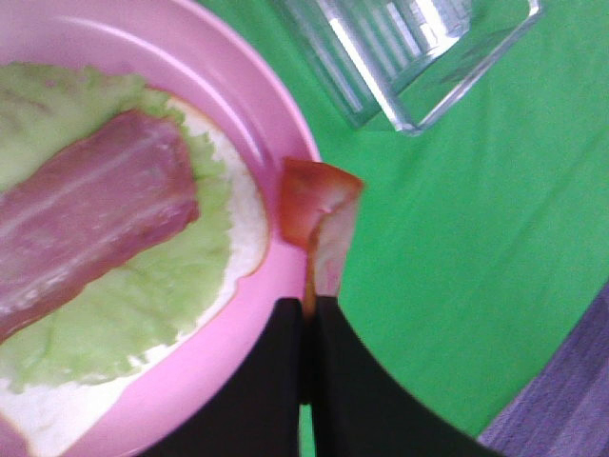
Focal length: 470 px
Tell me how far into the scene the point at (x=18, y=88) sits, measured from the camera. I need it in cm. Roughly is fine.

16 centimetres

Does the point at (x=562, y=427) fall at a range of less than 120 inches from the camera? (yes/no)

yes

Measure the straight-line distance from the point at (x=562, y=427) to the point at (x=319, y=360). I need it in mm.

1696 millimetres

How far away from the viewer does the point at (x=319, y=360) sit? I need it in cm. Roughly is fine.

9 centimetres

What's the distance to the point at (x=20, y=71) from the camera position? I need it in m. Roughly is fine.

0.17 metres

